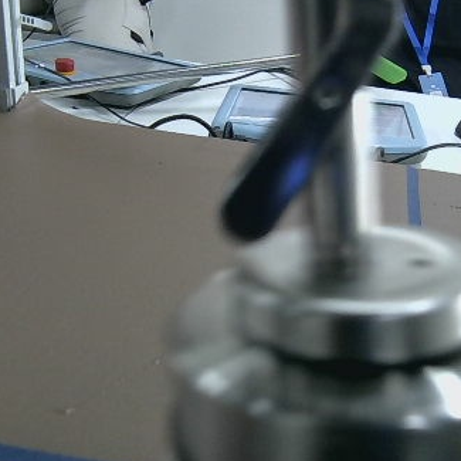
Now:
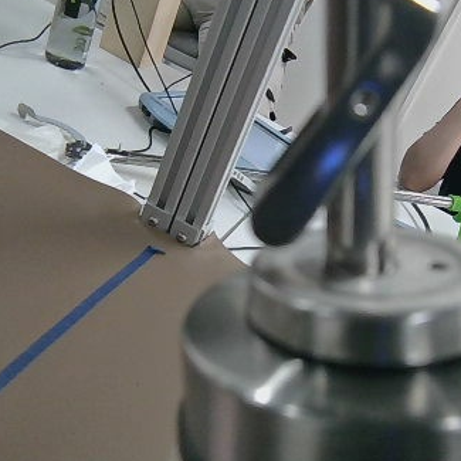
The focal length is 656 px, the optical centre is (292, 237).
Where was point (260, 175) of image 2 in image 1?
[118, 81]
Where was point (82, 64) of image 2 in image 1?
out of view
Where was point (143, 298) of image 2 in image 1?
out of view
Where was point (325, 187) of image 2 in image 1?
moved
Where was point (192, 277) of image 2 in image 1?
[11, 133]
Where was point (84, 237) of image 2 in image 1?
out of view
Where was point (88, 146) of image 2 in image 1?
out of view
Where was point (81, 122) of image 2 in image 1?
out of view
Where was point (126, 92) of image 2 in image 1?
out of view
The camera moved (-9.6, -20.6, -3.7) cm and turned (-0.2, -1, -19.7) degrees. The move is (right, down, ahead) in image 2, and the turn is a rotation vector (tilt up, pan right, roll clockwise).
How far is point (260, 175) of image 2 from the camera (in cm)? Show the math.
In image 1: (118, 81)
Lens distortion: small
With the camera's turn undone = (118, 81) rotated by (0.2, 1, 19.7) degrees = (193, 32)
Disparity in y = 32 - 175 = -143 px
Pixels from centre = 32 - 237 = -205 px
Depth = (focal length * move down - pixels from centre * move ahead) / disparity = (656 * (-20.6) - (-205) * (-3.7)) / (-143) = (-13513.6 - 758.5) / (-143) = -14272.1 / (-143) = 99.8 cm
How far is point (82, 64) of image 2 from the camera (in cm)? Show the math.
In image 1: out of view, so can't triangulate
Depth: about 115.7 cm
